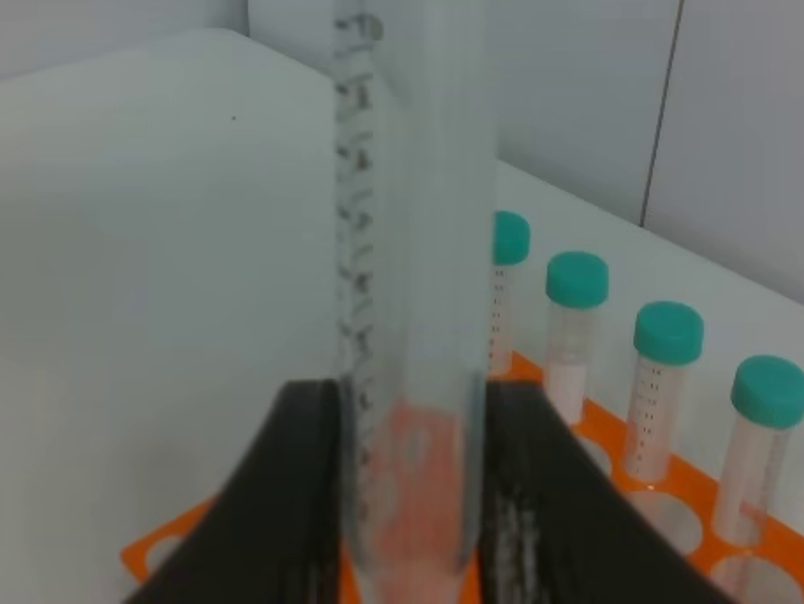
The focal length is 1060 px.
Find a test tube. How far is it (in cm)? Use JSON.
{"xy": [577, 273], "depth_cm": 36.4}
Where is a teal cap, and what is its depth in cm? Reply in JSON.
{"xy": [769, 388], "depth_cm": 30.9}
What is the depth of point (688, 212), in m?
0.576
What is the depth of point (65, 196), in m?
0.614
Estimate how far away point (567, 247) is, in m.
0.570
